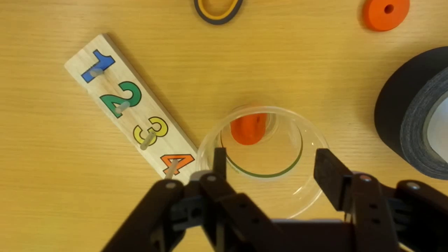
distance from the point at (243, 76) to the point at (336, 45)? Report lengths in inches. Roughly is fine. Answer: 4
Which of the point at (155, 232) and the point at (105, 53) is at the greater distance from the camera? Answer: point at (105, 53)
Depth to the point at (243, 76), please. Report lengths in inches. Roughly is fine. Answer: 10
